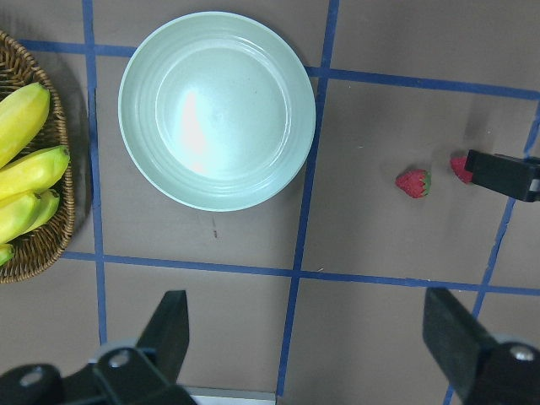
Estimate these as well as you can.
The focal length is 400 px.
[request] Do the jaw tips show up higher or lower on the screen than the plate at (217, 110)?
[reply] lower
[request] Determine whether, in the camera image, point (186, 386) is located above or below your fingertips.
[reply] below
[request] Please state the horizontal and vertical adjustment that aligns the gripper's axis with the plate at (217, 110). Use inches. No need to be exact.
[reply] 3 to the left; 3 up
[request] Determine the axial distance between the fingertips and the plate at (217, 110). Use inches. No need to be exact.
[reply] 11
